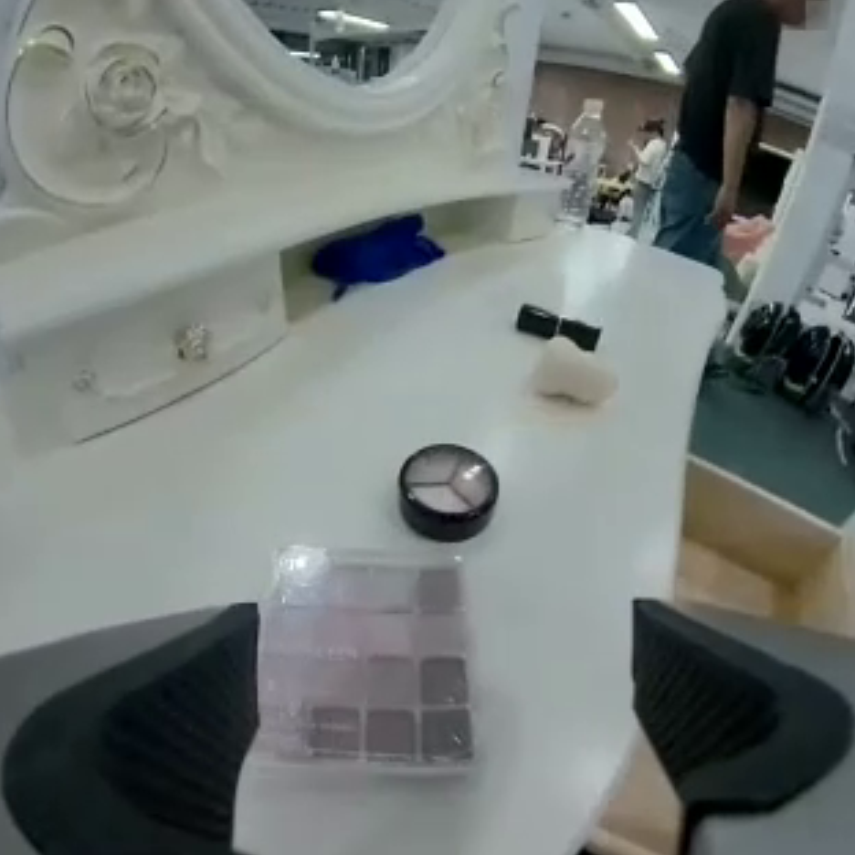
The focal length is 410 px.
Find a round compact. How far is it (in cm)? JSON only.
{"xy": [445, 491], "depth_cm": 19.2}
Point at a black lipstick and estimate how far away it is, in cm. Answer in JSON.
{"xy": [557, 324], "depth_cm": 34.8}
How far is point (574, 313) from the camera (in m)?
0.410
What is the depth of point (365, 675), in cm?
13.9
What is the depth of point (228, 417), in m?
0.236
